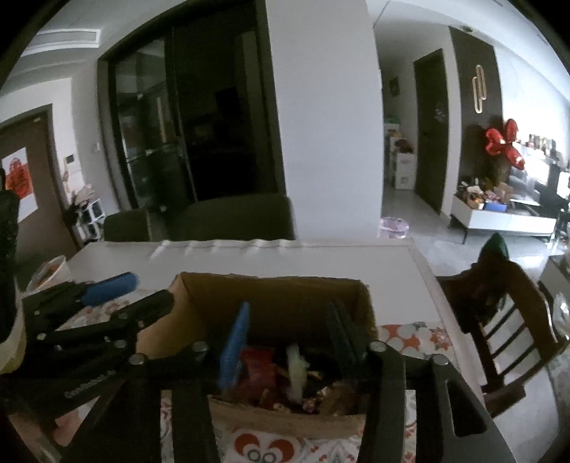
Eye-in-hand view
Query: How far does the camera sit from the spot at pixel (422, 191)?
Result: 268.7 cm.
Query: Is the camera more than 50 cm away from the spot at pixel (448, 332)? Yes or no?
Result: No.
Query: Note to self: check how much farther the spot at pixel (412, 220) is from the camera than the spot at pixel (331, 141).
Result: 107.8 cm.
Query: In terms of depth, which comes first from the camera: the spot at pixel (334, 139) or the spot at pixel (112, 251)?
Result: The spot at pixel (112, 251).
Query: Check: the spot at pixel (388, 116) nearer than 700 cm to camera? Yes or no?
Result: Yes.
Query: Distance of the spot at pixel (448, 332) relative to the spot at pixel (388, 116)?
Result: 412.4 cm.
